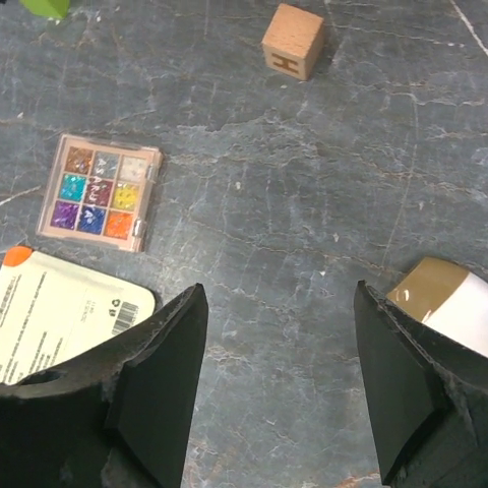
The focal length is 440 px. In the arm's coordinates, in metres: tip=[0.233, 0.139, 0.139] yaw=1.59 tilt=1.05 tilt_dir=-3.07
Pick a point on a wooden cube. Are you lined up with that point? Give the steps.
Wooden cube: at (294, 35)
Where the gripper would land if it went straight down: (300, 304)
Gap right in the image ~ -0.002 m
Gap up in the image ~ 0.163 m
Image right, in the arm's axes = (cos(yaw), sin(yaw)) = (cos(1.59), sin(1.59)) = (-0.019, 1.000)
Image up, in the arm's axes = (-sin(yaw), cos(yaw)) = (-1.000, -0.019)
Move = gap right * image right + gap up * image up = -0.002 * (-0.019, 1.000) + 0.163 * (-1.000, -0.019) = (-0.163, -0.005) m
Goal = tip + move = (0.233, 0.139) + (-0.163, -0.005) = (0.070, 0.134) m
Length of the move = sqrt((-0.163)**2 + (-0.005)**2) = 0.163 m
Lined up (within 0.02 m)? 0.163 >= 0.02, so no
